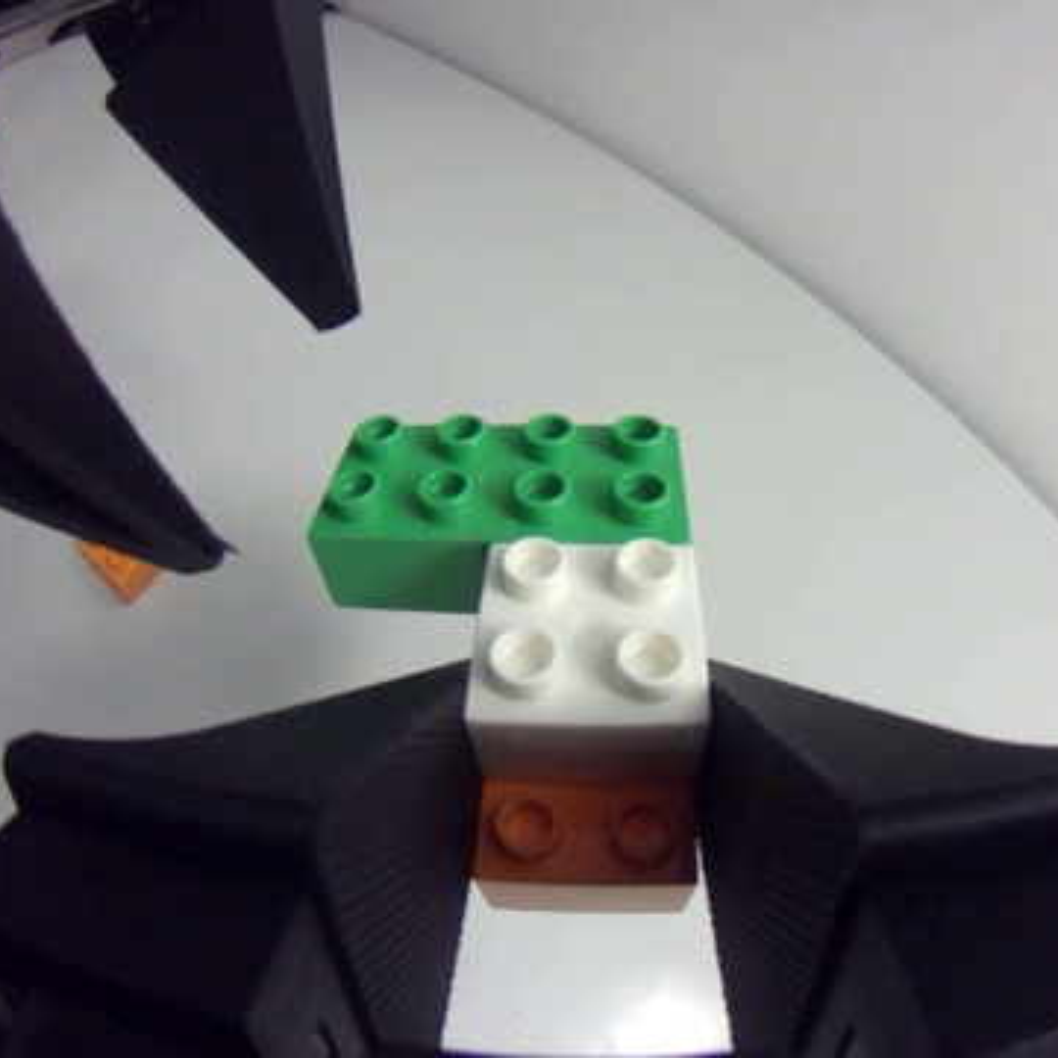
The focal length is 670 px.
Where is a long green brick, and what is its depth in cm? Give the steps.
Location: (506, 506)
Edge pixels: (315, 514), (686, 514)
Apparent span = 686 - 315 = 371 px
Actual span ≈ 6.4 cm
Distance = focal length · actual span / apparent span = 670 · 6.4 / 371 = 11.6 cm
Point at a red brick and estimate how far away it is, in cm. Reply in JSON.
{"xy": [586, 839], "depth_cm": 8.6}
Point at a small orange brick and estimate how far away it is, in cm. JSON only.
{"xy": [124, 574], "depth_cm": 21.7}
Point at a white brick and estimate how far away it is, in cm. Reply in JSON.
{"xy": [595, 633], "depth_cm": 9.2}
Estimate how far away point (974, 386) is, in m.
0.57
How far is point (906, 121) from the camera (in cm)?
47.3
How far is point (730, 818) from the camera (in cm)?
7.5
